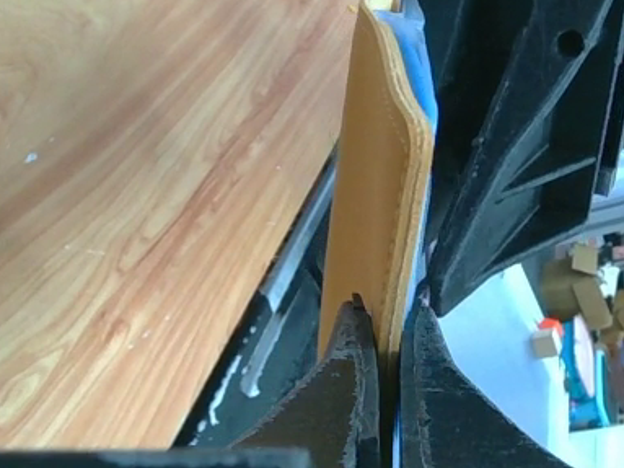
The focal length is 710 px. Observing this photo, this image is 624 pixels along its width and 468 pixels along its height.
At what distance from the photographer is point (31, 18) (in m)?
0.33

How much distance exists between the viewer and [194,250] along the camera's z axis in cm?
38.8

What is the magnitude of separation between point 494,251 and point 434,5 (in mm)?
74

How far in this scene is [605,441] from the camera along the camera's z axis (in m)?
3.49

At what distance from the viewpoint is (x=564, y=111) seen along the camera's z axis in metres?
0.21

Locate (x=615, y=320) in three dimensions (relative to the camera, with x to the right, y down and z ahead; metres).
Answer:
(1.819, 0.519, 4.036)

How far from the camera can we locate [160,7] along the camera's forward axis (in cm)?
41.4

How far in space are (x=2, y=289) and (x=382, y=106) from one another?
213 mm

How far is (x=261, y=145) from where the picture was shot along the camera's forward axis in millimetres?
468

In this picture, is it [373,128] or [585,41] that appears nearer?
[373,128]

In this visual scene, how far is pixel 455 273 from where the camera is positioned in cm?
17.7

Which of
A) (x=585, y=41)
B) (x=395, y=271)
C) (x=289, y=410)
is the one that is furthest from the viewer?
(x=585, y=41)

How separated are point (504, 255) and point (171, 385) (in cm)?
20.2

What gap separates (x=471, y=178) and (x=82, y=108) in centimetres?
22.6

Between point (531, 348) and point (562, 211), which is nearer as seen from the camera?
point (562, 211)

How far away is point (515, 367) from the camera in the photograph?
81.4cm

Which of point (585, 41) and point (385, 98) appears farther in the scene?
point (585, 41)

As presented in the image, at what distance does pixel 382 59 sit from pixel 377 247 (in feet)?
0.11

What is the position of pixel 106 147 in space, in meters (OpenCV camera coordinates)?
(-0.097, -0.041, 0.352)

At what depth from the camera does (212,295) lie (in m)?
0.39

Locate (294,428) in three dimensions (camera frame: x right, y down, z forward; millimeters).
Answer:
(-2, 23, 83)

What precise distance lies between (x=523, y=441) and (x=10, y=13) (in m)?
0.31

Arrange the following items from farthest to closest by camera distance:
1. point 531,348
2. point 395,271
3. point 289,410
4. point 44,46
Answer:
point 531,348, point 44,46, point 395,271, point 289,410
